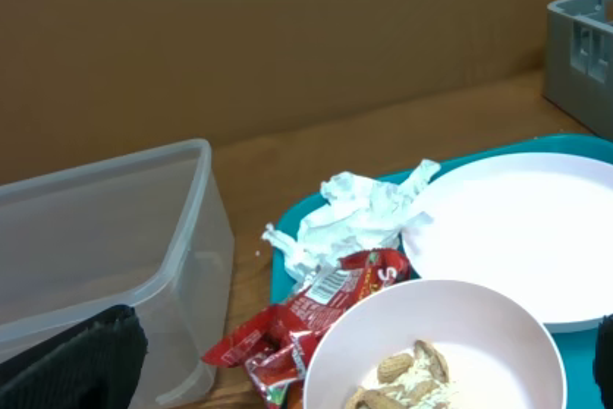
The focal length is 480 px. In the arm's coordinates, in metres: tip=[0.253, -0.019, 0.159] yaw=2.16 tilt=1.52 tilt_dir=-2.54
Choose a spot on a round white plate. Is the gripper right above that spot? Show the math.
Round white plate: at (553, 229)
Spot straight below the gripper: below the picture
Error right in the picture ≈ 0.107 m
Error up in the picture ≈ 0.215 m
Picture right, in the arm's axes = (cos(yaw), sin(yaw)) = (cos(2.16), sin(2.16)) = (-0.556, 0.831)
Picture up, in the arm's axes = (-sin(yaw), cos(yaw)) = (-0.831, -0.556)
Move = error right × picture right + error up × picture up = 0.107 × (-0.556, 0.831) + 0.215 × (-0.831, -0.556) = (-0.238, -0.031) m
Target = tip + move = (0.253, -0.019) + (-0.238, -0.031) = (0.015, -0.050) m
Length of the move = √((-0.238)² + (-0.031)²) = 0.240 m
Lined up (within 0.02 m)? 0.240 ≥ 0.02, so no
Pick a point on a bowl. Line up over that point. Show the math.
Bowl: at (492, 339)
Spot straight below the gripper: below the picture
Error right in the picture ≈ 0.041 m
Error up in the picture ≈ 0.110 m
Picture right, in the arm's axes = (cos(yaw), sin(yaw)) = (cos(2.16), sin(2.16)) = (-0.556, 0.831)
Picture up, in the arm's axes = (-sin(yaw), cos(yaw)) = (-0.831, -0.556)
Move = error right × picture right + error up × picture up = 0.041 × (-0.556, 0.831) + 0.110 × (-0.831, -0.556) = (-0.114, -0.027) m
Target = tip + move = (0.253, -0.019) + (-0.114, -0.027) = (0.139, -0.046) m
Length of the move = √((-0.114)² + (-0.027)²) = 0.117 m
Lined up before moving (within 0.02 m)? 0.117 ≥ 0.02, so no
